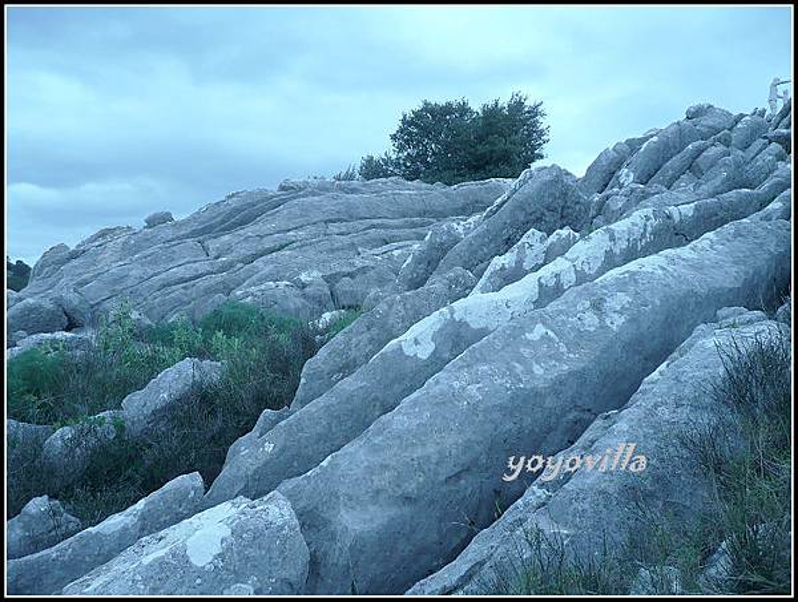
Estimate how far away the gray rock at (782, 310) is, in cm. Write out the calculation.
Edges: (787, 297), (786, 325)
True size ≈ 26.8 cm
Apparent size = √((787 - 786)² + (325 - 297)²) = 28 px
Focal length ≈ 710 px
Depth = focal length · true size / apparent size = 710 · 26.8 / 28 = 679.6 cm
